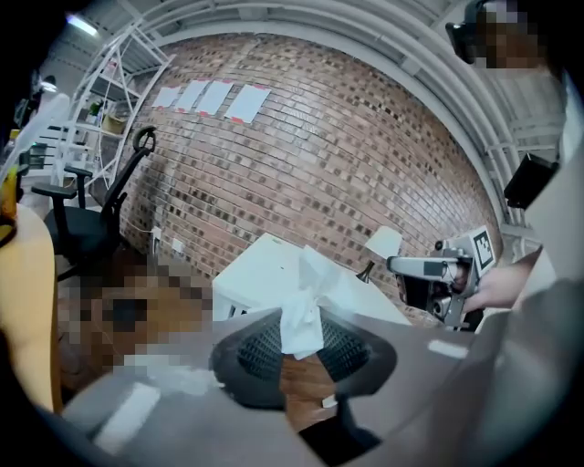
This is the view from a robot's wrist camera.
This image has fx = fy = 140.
**Question:** Verify: the spot at pixel column 411, row 233 has smaller depth from the camera than the spot at pixel column 224, row 126. (yes/no)
**Answer:** no

**Question:** For the spot at pixel column 359, row 158 and the spot at pixel column 255, row 288, whose distance to the camera is larger?
**Answer:** spot at pixel column 359, row 158

**Question:** Which is the more faraway one, the spot at pixel column 390, row 221 or the spot at pixel column 255, row 299?
**Answer:** spot at pixel column 390, row 221

**Question:** How far back from the lens is the spot at pixel column 352, row 207? Measure in mm.
**Answer:** 845

**Question:** What's the as-the-crow-flies distance from the spot at pixel column 255, row 299 to the spot at pixel column 352, row 207? Measure in mm.
**Answer:** 793

**Question:** how far away is the spot at pixel column 390, row 221 from the spot at pixel column 411, row 233
Measure in mm.
**Answer:** 251

